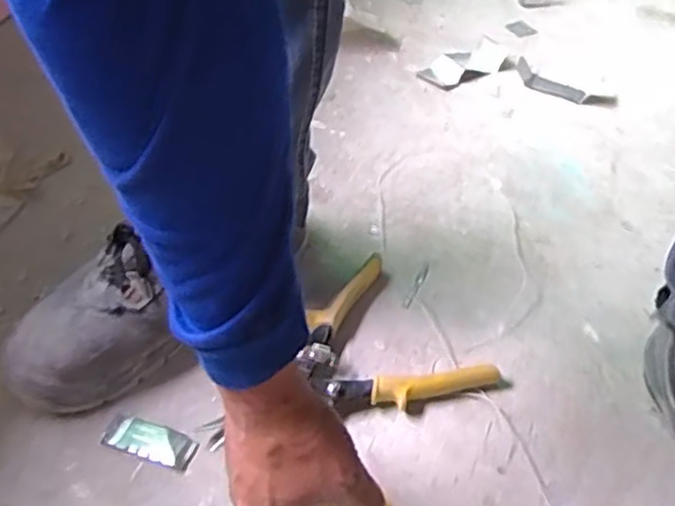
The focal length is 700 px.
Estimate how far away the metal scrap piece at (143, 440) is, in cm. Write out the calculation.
Endpoints: (107, 426), (194, 457)
Actual size ≈ 6.9 cm
Size in pixels = √((194 - 107)² + (457 - 426)²) = 92 px
Distance = focal length · actual size / size in pixels = 700 · 6.9 / 92 = 52.5 cm
